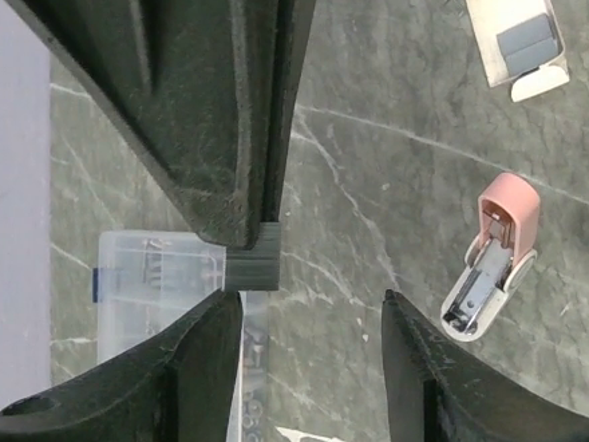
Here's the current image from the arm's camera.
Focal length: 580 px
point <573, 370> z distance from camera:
283mm.
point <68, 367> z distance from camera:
543mm.
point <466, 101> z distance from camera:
319mm.
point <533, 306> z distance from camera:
295mm.
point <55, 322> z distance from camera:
555mm.
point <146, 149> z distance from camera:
121mm.
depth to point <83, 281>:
530mm.
